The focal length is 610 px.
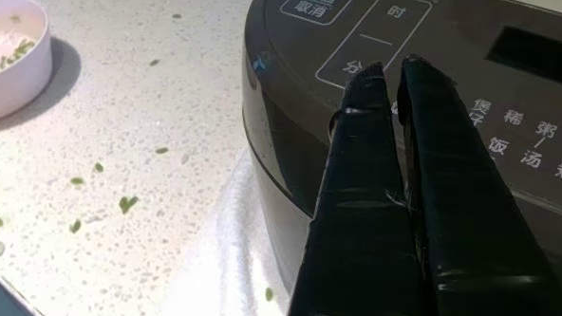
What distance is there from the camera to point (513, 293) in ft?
0.238

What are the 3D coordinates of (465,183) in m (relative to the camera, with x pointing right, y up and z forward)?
(0.028, -0.004, 0.090)

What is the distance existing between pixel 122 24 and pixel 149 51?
0.143 ft

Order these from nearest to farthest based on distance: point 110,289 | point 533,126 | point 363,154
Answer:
point 363,154, point 533,126, point 110,289

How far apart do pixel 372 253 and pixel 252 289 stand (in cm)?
24.6

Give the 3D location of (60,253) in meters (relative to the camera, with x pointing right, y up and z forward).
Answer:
(-0.120, -0.052, 0.357)

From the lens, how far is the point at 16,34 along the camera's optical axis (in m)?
0.494

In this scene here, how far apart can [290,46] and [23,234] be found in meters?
0.250

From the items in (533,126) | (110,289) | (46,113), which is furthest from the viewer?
(46,113)

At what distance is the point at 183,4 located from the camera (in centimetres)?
49.7

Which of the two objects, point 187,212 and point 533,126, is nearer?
point 533,126

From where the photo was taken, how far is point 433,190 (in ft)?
0.295

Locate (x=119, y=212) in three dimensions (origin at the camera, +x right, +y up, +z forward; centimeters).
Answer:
(-9.3, -3.1, 37.1)

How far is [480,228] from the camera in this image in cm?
8.2

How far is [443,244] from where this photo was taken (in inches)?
3.16

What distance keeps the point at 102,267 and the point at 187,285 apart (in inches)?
2.02

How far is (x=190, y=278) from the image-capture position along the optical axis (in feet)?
1.089

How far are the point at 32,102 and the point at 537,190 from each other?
38.4cm

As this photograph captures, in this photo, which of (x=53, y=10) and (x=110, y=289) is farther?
(x=53, y=10)

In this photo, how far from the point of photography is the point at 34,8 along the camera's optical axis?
1.553ft

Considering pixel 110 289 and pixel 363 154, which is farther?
pixel 110 289

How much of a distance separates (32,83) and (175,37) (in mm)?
103

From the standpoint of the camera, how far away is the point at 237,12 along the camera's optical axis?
1.589ft
